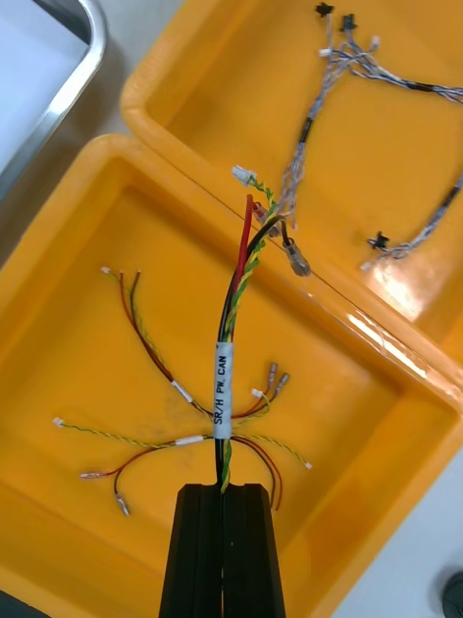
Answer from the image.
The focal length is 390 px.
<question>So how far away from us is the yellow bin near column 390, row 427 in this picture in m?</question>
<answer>approx. 0.35 metres</answer>
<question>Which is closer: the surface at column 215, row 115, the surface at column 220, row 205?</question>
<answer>the surface at column 220, row 205</answer>
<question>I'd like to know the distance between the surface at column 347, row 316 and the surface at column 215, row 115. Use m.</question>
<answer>approx. 0.19 metres</answer>
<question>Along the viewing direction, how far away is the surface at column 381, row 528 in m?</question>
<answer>approx. 0.29 metres</answer>
